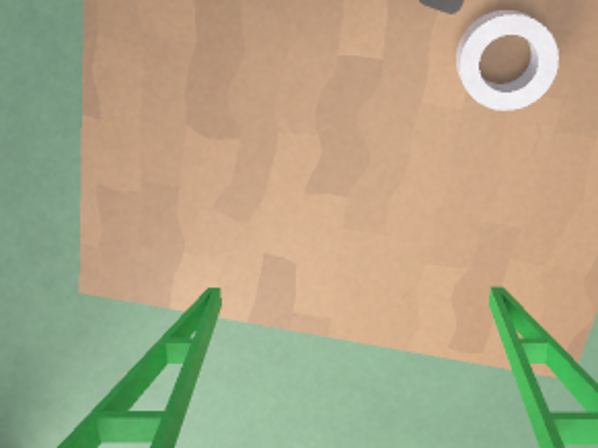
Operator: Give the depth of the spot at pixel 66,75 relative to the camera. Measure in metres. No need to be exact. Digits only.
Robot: 0.38
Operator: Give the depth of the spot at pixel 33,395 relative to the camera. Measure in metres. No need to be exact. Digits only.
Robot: 0.50
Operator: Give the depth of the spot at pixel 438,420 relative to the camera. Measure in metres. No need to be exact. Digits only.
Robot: 0.47
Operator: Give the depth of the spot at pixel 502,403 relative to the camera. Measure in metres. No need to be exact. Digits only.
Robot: 0.45
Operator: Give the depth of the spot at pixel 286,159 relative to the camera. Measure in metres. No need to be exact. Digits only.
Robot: 0.39
